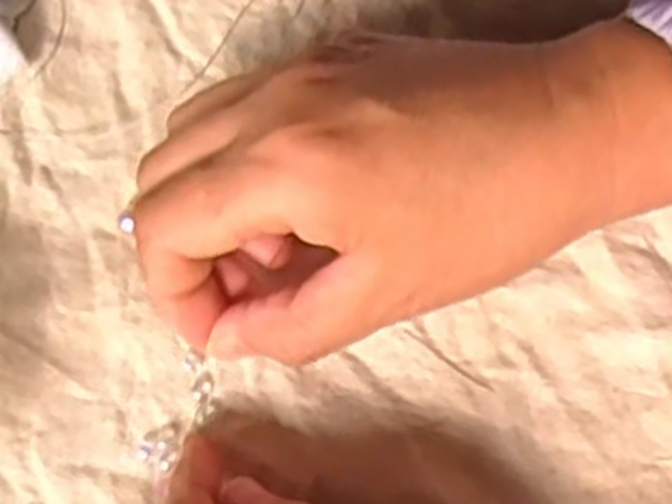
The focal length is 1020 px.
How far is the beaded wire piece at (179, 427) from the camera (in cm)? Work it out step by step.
Edges: (210, 361), (150, 474)
Actual span ≈ 3.9 cm
Apparent span = √((210 − 150)² + (474 − 361)²) = 128 px
Depth = focal length × actual span / apparent span = 1020 × 3.9 / 128 = 31.1 cm
